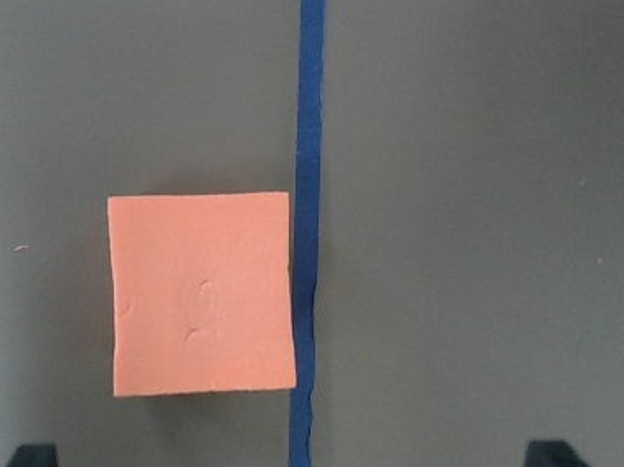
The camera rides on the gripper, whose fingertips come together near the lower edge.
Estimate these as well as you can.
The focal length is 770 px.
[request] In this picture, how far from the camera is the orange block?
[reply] 24.1 centimetres
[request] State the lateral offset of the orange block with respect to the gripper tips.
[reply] left 2.2 centimetres
